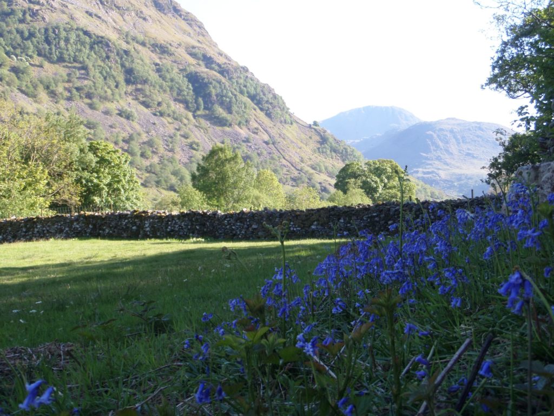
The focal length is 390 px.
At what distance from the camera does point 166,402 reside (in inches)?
46.1

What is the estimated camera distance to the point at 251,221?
57.8ft

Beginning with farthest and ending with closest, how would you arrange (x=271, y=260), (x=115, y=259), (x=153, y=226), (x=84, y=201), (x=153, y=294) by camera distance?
(x=84, y=201) → (x=153, y=226) → (x=115, y=259) → (x=271, y=260) → (x=153, y=294)

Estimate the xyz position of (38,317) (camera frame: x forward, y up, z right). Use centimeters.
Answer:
(440, -122, -266)

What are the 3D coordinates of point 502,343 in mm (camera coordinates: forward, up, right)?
(1720, -592, 985)

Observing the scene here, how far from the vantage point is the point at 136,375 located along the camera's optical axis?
216 cm

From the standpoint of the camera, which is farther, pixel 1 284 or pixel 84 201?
pixel 84 201

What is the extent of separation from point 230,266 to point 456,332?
5.81 m

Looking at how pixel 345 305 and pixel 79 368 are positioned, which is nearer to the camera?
pixel 79 368

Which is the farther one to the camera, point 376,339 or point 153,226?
point 153,226

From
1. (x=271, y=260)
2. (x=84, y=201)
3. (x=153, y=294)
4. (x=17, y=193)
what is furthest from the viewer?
(x=84, y=201)

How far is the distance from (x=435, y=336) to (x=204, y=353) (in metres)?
1.15

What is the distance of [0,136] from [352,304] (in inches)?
1404

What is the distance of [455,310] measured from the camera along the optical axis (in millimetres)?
1974

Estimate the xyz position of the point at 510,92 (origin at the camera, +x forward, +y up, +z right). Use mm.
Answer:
(23750, 6971, 14122)

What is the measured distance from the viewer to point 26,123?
33312 millimetres

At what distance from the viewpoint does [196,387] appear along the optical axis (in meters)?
1.92

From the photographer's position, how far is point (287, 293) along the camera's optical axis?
2.67 meters

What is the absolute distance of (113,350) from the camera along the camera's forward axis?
2.63 meters

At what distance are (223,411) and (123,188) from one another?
4755 cm

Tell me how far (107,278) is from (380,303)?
704cm

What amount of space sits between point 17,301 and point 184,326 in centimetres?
398

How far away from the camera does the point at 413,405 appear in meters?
1.47
